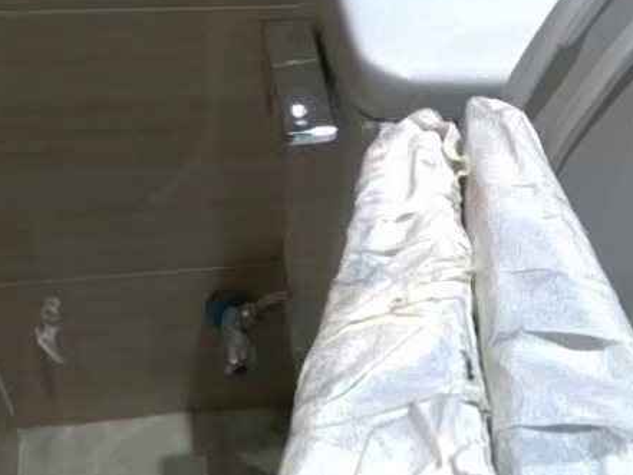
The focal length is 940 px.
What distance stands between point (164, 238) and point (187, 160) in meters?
0.107

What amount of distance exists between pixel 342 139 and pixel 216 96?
32.1cm

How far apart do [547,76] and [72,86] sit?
1.500 ft

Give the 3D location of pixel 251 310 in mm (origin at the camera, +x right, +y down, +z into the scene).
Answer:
(-62, 70, 928)

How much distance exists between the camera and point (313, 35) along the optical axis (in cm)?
47.4

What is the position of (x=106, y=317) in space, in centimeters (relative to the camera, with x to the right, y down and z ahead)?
(-20.7, 7.8, 95.0)

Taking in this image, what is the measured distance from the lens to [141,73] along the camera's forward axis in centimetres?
70.7

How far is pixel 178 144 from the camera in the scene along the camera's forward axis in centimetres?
77.3

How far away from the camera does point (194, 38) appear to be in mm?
687

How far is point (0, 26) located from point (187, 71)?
13.6 centimetres

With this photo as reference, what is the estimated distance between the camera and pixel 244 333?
0.939m

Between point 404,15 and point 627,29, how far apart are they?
0.125m

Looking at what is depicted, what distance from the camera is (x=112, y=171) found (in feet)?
2.581

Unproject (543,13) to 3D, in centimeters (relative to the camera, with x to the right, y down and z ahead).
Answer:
(10.5, -10.4, 42.3)

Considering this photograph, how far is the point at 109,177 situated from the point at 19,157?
0.244 feet

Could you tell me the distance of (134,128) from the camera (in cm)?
75.0

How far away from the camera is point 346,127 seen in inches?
16.76

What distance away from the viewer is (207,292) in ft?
3.075
